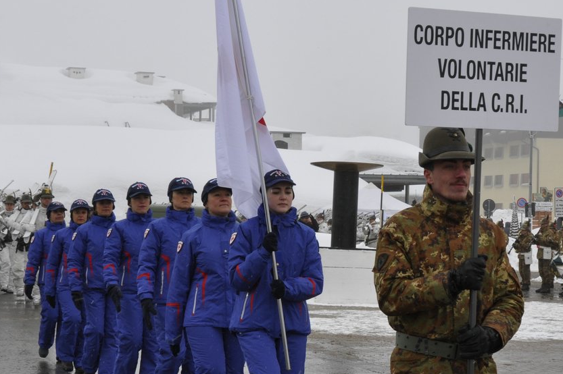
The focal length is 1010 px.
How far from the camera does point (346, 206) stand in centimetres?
2248

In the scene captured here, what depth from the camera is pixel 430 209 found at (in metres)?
4.62

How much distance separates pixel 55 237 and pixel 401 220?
324 inches

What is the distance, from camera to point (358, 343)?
48.9 ft

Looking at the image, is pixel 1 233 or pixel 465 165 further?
pixel 1 233

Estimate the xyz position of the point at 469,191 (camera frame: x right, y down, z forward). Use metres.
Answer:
(0.87, 0.02, 4.66)

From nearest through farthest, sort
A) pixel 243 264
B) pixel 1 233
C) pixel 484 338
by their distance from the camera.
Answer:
pixel 484 338 < pixel 243 264 < pixel 1 233

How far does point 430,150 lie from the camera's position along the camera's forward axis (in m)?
4.65

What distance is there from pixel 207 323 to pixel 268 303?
878 millimetres

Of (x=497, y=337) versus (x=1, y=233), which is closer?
(x=497, y=337)

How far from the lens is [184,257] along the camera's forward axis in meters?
7.72

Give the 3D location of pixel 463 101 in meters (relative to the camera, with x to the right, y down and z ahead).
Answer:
(0.85, -0.40, 4.74)

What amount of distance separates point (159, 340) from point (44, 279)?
403 cm

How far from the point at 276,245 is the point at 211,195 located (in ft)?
4.93

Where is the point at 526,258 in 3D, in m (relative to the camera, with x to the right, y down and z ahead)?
(6.88, 2.01, 27.92)

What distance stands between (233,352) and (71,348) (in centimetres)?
475

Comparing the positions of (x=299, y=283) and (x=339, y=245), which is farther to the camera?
(x=339, y=245)

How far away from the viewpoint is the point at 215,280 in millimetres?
7455

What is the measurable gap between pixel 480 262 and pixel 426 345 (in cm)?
48

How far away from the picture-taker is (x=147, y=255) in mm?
8907

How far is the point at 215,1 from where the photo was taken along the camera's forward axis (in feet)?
23.9

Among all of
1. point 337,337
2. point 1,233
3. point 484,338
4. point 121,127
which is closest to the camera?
point 484,338

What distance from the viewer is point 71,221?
13.3 metres
